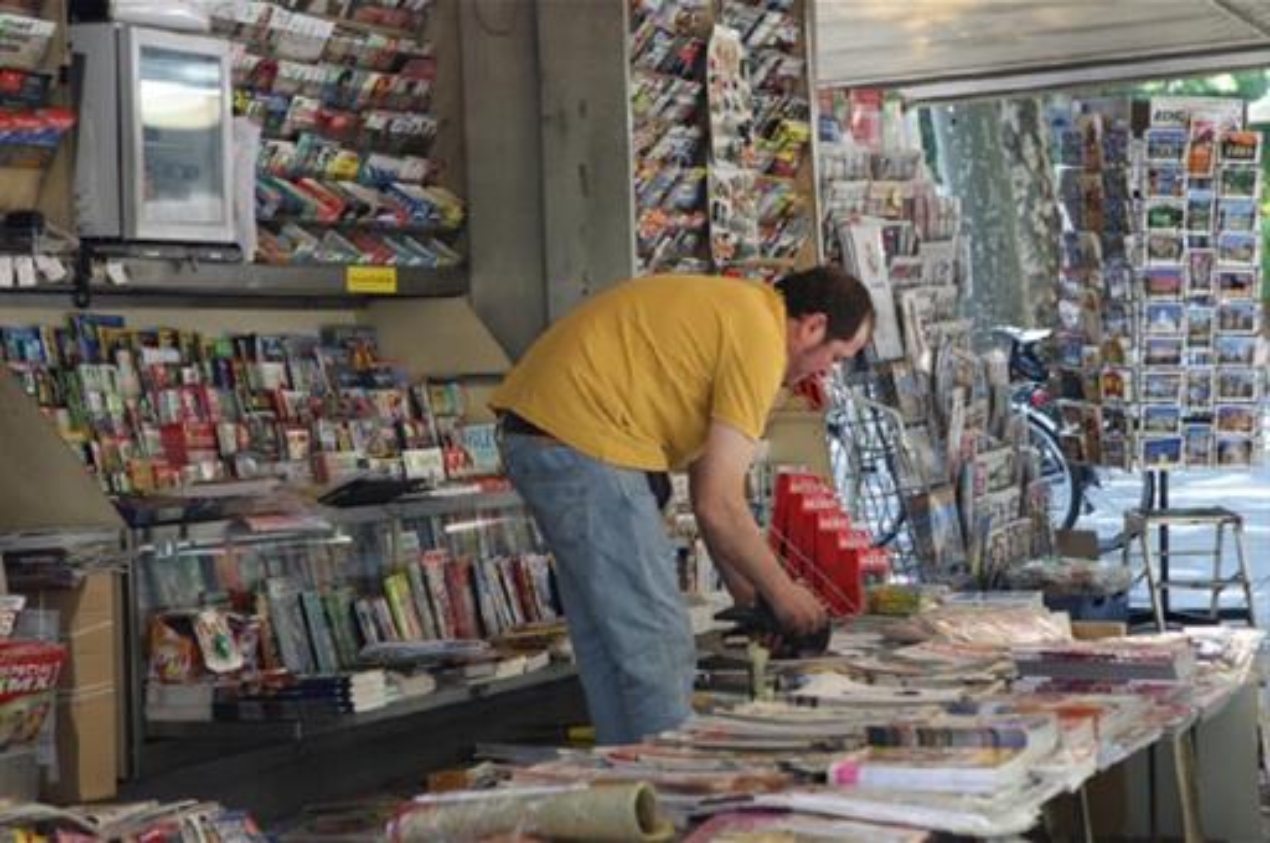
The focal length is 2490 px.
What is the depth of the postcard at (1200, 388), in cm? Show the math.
Endpoints: (1199, 367), (1198, 411)
Actual size ≈ 20.5 cm
Size in pixels = √((1199 - 1198)² + (411 - 367)²) = 44 px
Distance from the camera = focal length × actual size / size in pixels = 2490 × 20.5 / 44 = 1160.1 cm
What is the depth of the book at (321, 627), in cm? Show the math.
Endpoints: (310, 591), (329, 673)
Actual size ≈ 20.5 cm
Size in pixels = √((329 - 310)² + (673 - 591)²) = 84 px
Distance from the camera = focal length × actual size / size in pixels = 2490 × 20.5 / 84 = 607.7 cm
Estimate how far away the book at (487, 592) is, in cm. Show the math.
Endpoints: (484, 557), (496, 635)
Actual size ≈ 20.8 cm
Size in pixels = √((496 - 484)² + (635 - 557)²) = 79 px
Distance from the camera = focal length × actual size / size in pixels = 2490 × 20.8 / 79 = 655.6 cm
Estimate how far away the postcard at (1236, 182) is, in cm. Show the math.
Endpoints: (1218, 180), (1258, 180)
Actual size ≈ 18.8 cm
Size in pixels = 1258 - 1218 = 40 px
Distance from the camera = focal length × actual size / size in pixels = 2490 × 18.8 / 40 = 1170.3 cm
